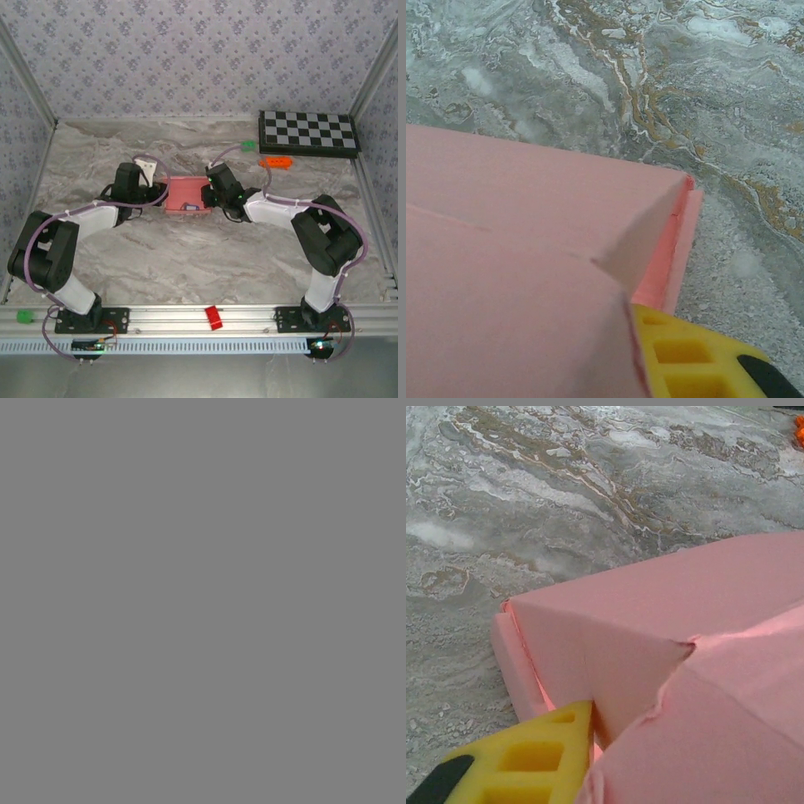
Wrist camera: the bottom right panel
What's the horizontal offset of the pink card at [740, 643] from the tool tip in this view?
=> Close to 2 centimeters right.
